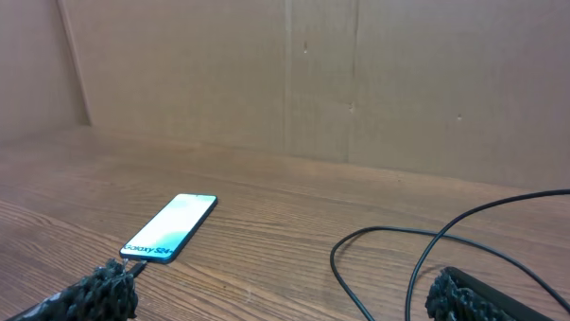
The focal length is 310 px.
Input: If you want to line up with the phone, is it a left or a right move? Tell me briefly.
Output: Pretty sure it's left.
Input: Along the approach vector, what's the offset from the TCP to the phone? I need it in cm. Roughly is fine. Tell me briefly.
Output: I'd say 25 cm.
